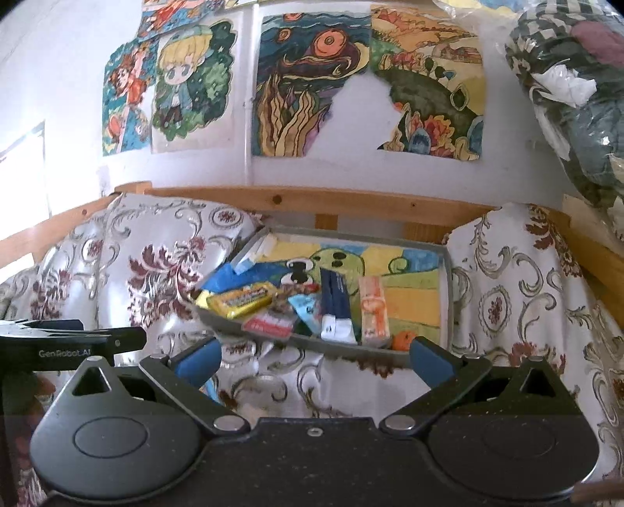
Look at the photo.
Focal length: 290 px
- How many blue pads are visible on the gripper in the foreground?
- Two blue pads.
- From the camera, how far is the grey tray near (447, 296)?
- 0.391 m.
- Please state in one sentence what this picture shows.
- A robotic gripper faces a grey-rimmed tray of small packaged items resting on patterned fabric, with colourful artwork on the wall behind.
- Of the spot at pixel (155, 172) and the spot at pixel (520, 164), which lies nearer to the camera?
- The spot at pixel (520, 164).
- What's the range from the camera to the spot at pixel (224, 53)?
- 0.542 m.
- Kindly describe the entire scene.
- A shallow tray with a colourful cartoon base holds several small packages and sits on a pale fabric with dark red floral and scroll patterns. A wooden rail runs behind it, and colourful pictures are attached to the white wall above. Dark gripper parts with blue pads occupy the foreground, and a clear plastic bag of fabric-like items is at the upper right.
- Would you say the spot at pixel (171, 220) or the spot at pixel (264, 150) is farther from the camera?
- The spot at pixel (264, 150).
